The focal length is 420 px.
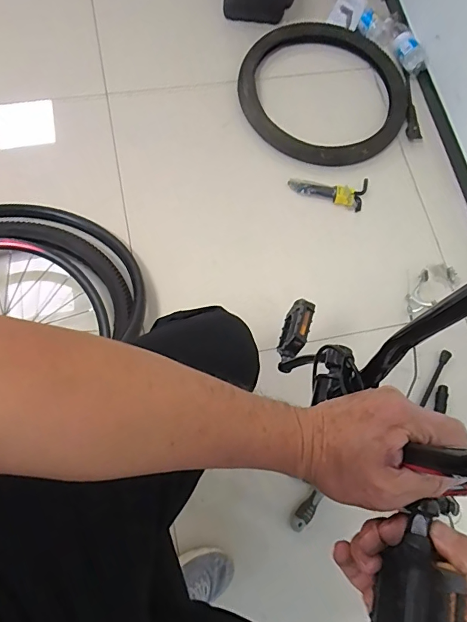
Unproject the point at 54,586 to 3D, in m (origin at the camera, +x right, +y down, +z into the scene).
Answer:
(-0.186, 0.286, 0.440)

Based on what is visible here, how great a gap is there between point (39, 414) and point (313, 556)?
0.800 metres

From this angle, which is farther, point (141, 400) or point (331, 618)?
point (331, 618)

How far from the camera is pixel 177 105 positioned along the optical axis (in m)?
1.195

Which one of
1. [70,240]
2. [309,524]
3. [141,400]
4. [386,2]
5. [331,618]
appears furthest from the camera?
[386,2]

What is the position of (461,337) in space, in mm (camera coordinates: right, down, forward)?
(556, 65, 1035)

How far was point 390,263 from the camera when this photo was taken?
1084 mm

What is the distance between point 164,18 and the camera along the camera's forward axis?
4.964 ft

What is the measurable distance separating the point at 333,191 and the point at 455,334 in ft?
1.541

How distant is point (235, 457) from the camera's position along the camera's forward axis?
29.0 cm

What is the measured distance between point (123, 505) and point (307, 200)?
0.895 meters

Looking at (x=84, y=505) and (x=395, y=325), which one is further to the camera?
(x=395, y=325)

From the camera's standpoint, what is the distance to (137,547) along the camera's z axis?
1.542 feet

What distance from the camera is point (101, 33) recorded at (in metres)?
1.550

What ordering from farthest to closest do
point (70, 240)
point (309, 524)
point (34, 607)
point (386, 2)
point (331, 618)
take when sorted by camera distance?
point (386, 2) → point (70, 240) → point (309, 524) → point (331, 618) → point (34, 607)

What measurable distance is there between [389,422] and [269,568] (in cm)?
72.7

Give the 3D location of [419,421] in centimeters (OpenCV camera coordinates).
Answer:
(12.6, 7.5, 28.8)

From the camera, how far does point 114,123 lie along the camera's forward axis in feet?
3.931

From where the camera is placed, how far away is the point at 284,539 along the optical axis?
0.876 metres

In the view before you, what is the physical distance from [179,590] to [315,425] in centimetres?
29.0

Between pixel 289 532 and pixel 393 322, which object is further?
pixel 393 322

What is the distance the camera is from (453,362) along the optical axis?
102.6 cm

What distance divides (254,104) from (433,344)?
775 mm
